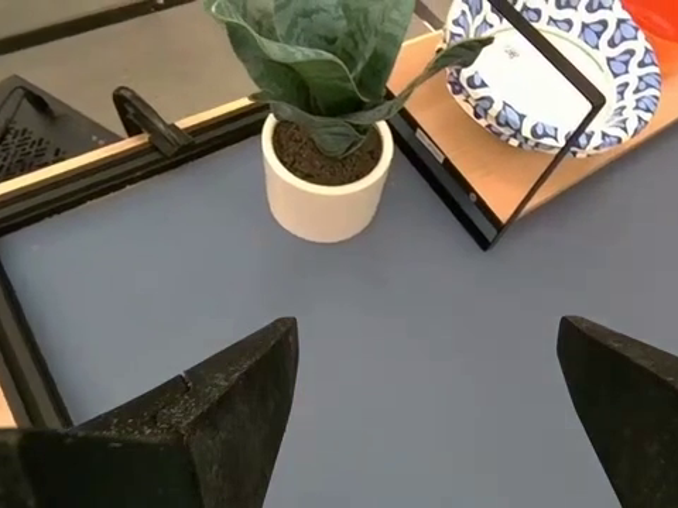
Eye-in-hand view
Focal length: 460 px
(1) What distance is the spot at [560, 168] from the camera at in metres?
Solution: 0.402
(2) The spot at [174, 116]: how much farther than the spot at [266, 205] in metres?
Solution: 1.090
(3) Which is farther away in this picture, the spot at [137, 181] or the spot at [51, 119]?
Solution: spot at [51, 119]
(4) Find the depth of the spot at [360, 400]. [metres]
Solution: 0.339
